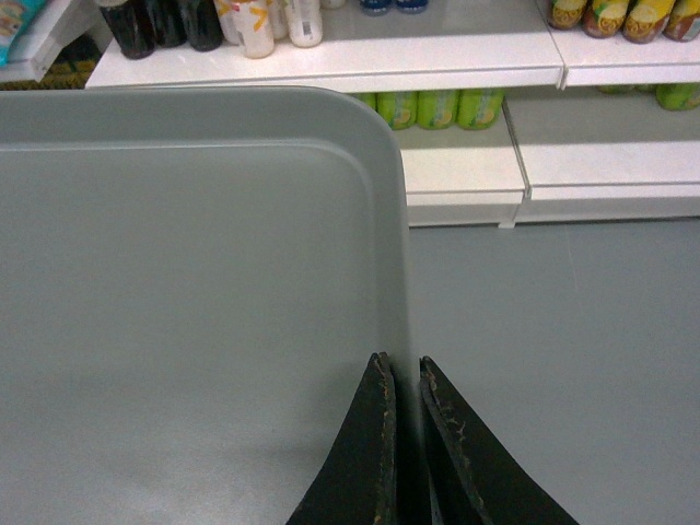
How far is the tray near (187, 296) from where the picture was taken?
a: 22.6 centimetres
b: 11.9 centimetres
c: 42.9 centimetres
b
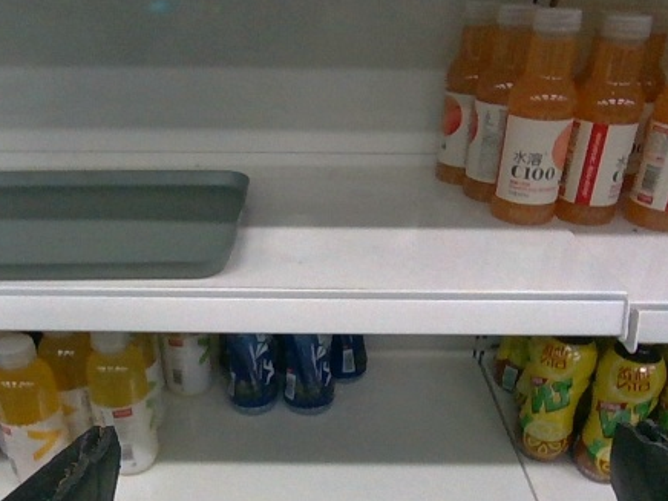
How far is pixel (14, 426) from where the picture was taken?
a: 28.5 centimetres
b: 60.8 centimetres
b
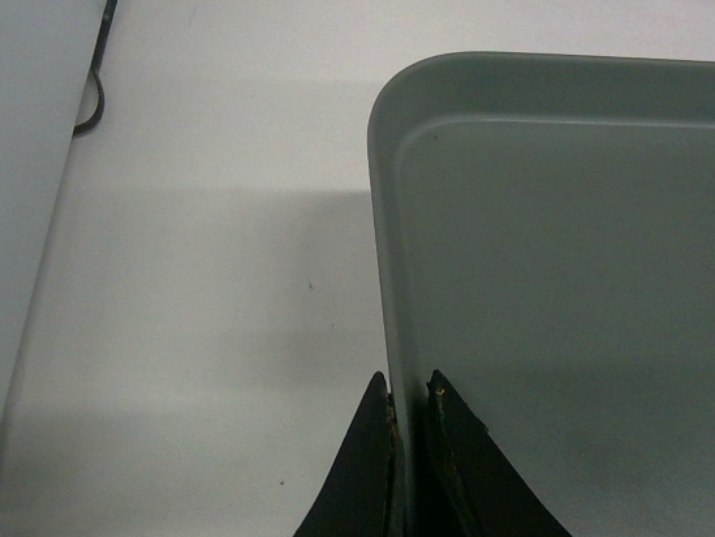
How far is pixel (284, 87) from where the picture was taken?
a: 50.0 centimetres
b: 27.0 centimetres
b
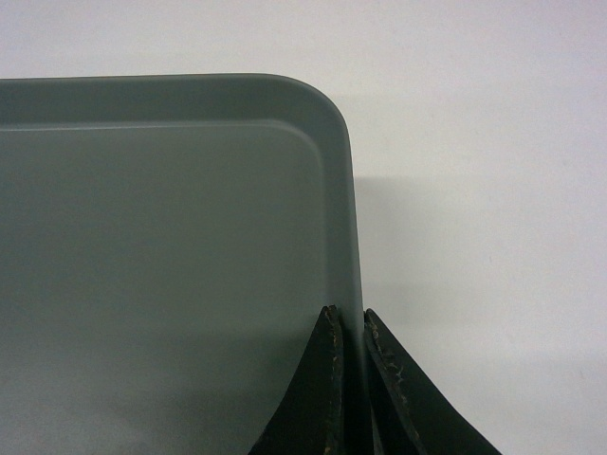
How far is the tray near (172, 264) from where the picture was taken?
a: 23.7 centimetres
b: 47.4 centimetres
c: 5.9 centimetres
d: 11.8 centimetres
d
